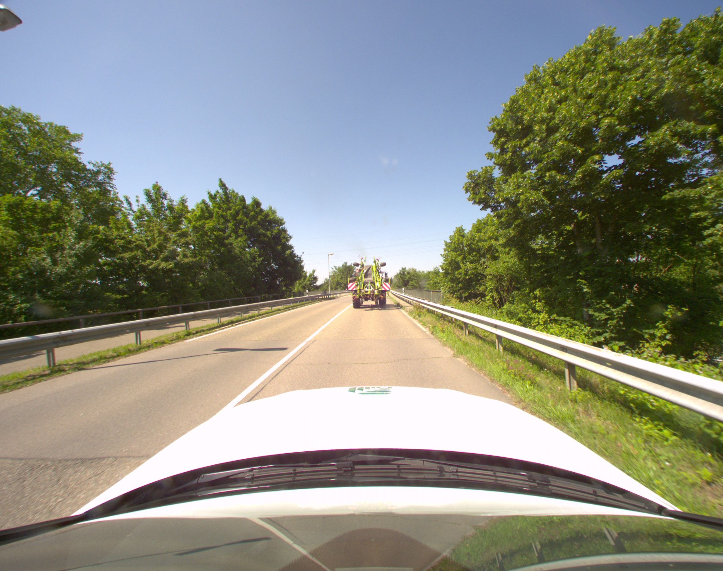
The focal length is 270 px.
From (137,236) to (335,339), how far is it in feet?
51.5

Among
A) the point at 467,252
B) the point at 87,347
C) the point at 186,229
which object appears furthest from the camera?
the point at 186,229

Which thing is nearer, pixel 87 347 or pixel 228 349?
pixel 228 349

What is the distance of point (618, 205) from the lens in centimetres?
775

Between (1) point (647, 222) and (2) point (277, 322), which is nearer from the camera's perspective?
(1) point (647, 222)

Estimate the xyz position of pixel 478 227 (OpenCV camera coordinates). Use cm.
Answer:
(764, -377, 1844)

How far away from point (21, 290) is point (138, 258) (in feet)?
18.2

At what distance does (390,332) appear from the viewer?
27.6 feet

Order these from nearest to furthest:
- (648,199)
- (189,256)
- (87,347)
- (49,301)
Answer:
1. (648,199)
2. (87,347)
3. (49,301)
4. (189,256)

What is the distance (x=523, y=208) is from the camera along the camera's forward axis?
731 centimetres

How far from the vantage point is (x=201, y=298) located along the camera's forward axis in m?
17.9

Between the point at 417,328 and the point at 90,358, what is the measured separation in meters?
8.25

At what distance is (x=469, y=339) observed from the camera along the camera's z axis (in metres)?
6.62

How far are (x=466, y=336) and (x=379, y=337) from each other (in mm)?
2378

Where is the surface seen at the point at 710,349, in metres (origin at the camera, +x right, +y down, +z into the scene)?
(11.85, 2.22, 9.32)

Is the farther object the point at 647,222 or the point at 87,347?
the point at 87,347

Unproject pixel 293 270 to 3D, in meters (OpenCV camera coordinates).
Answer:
(-8.38, -1.49, 31.21)

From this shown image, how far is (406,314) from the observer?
13355 mm

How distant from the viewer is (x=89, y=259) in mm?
11461

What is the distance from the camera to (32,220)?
12.7 meters

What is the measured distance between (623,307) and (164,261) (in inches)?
757

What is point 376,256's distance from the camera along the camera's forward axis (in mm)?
17197

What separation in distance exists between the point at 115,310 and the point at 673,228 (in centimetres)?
2102
